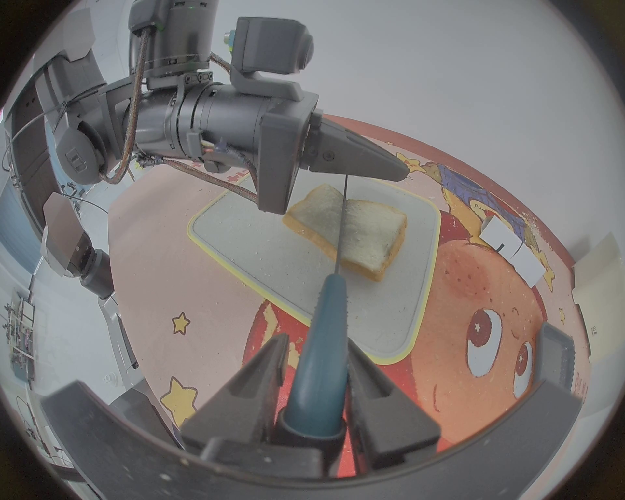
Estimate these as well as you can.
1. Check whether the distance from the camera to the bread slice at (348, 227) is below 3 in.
No
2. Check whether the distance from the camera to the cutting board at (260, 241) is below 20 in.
Yes
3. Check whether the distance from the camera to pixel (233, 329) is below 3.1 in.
No
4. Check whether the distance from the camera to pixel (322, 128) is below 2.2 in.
No
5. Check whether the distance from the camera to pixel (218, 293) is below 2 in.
No
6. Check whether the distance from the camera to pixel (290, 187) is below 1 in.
No
